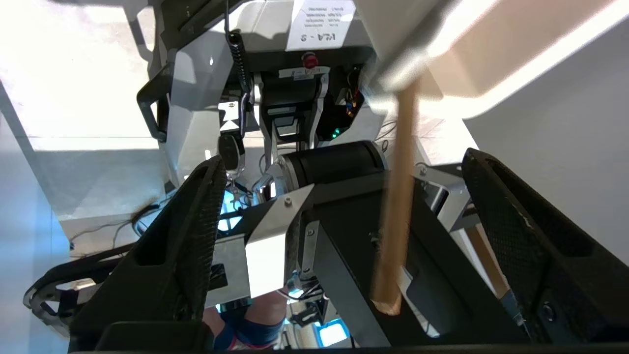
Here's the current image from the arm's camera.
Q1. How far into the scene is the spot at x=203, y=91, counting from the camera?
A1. I'd say 0.549 meters.

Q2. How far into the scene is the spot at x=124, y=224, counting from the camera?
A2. I'd say 1.469 meters.

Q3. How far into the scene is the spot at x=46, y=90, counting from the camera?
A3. I'd say 0.733 meters.

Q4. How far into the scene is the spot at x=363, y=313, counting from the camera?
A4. I'd say 0.358 meters.

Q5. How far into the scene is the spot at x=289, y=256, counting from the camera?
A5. I'd say 0.453 meters.

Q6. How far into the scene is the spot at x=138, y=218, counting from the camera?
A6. I'd say 1.436 meters.

